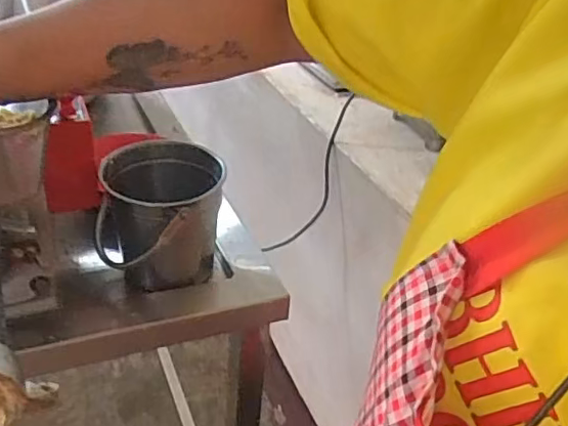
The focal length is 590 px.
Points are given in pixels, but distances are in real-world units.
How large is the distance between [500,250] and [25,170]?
11.73 inches

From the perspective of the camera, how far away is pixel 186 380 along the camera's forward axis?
5.052 feet

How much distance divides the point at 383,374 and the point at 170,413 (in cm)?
133.6

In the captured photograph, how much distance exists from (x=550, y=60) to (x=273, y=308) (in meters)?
0.469

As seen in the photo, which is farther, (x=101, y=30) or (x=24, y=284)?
(x=24, y=284)

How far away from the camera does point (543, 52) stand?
24.6 centimetres

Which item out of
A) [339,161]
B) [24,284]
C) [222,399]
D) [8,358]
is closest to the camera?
[8,358]

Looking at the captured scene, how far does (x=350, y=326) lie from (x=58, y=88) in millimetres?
880

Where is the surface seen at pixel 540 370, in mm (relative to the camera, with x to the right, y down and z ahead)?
(88, 54, 200)

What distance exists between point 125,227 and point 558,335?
0.564 metres

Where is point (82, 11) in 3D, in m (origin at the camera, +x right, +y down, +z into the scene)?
(-0.118, -0.118, 0.350)

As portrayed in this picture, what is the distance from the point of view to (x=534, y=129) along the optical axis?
0.784 ft

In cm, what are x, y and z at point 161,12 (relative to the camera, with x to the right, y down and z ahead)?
(-7.3, -11.9, 35.7)

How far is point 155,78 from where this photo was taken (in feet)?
1.239

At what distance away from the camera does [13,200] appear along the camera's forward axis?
0.395 m

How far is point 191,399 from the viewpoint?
1.535 m

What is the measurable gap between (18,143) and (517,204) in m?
0.289

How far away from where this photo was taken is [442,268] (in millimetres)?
242

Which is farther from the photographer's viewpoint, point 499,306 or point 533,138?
point 533,138

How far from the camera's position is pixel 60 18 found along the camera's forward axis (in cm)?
34.9

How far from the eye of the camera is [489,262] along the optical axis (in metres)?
0.225

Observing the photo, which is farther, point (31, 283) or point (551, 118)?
point (31, 283)

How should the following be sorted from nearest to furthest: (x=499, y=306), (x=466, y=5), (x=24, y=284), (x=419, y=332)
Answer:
(x=499, y=306) → (x=419, y=332) → (x=466, y=5) → (x=24, y=284)
